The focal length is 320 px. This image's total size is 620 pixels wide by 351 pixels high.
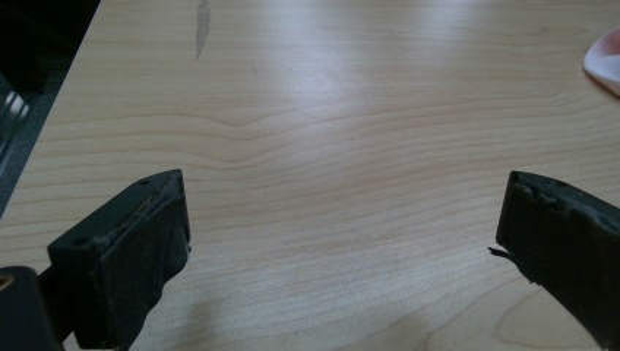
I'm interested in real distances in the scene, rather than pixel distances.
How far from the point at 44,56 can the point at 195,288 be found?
136.4cm

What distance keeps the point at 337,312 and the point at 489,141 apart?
13.0 cm

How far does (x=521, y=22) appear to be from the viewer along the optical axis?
293 millimetres

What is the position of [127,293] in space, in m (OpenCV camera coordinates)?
(-0.035, 0.023, 0.061)

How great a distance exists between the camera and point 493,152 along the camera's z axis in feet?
0.551

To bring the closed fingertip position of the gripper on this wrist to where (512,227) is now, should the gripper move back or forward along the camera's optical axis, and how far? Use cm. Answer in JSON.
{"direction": "back", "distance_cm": 3.1}

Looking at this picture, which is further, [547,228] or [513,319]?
[513,319]

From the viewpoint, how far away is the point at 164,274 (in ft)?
0.246

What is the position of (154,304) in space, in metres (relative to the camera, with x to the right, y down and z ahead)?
(-0.035, 0.029, 0.071)

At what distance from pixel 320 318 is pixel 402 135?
105 millimetres

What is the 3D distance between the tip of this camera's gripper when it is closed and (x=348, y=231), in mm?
22

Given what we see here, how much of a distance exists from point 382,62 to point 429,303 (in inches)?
6.38

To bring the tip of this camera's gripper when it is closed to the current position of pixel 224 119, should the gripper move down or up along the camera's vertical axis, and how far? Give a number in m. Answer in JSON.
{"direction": "up", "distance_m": 0.035}

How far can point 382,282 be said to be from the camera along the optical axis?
0.375 ft

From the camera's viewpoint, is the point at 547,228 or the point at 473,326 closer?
the point at 547,228

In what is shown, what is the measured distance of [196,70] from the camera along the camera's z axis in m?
0.185

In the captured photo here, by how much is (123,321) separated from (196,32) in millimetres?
202

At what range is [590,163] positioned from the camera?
172mm

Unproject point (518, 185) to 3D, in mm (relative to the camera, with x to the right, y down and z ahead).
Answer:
(52, 3, 79)

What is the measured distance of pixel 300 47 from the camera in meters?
0.217

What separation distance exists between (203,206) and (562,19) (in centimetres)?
38.4

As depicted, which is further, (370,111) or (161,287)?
(370,111)

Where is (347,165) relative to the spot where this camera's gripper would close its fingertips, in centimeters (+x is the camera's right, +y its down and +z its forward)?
(0.8, -1.1, 3.7)

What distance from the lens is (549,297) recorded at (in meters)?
0.118

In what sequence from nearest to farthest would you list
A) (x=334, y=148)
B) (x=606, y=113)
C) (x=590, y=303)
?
1. (x=590, y=303)
2. (x=334, y=148)
3. (x=606, y=113)

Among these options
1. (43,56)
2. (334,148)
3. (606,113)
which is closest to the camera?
(334,148)

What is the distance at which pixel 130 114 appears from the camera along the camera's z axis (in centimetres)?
15.5
